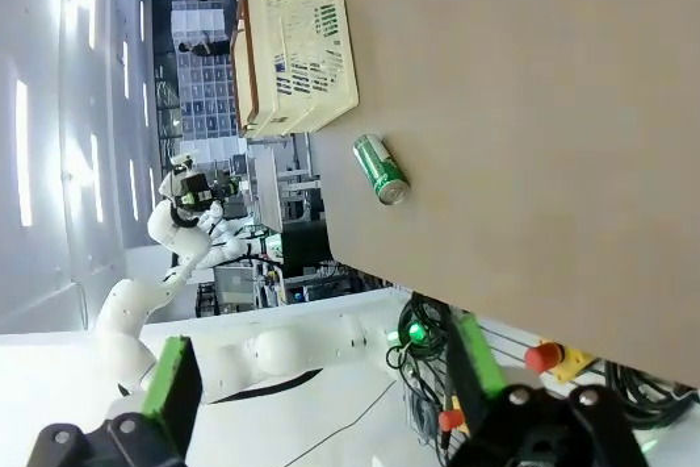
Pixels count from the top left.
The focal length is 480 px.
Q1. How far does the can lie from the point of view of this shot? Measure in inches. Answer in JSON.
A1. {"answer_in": 29}

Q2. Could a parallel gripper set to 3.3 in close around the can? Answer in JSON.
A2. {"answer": true}

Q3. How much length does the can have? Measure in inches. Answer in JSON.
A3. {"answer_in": 5}

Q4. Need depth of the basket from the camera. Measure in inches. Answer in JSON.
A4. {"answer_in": 35}

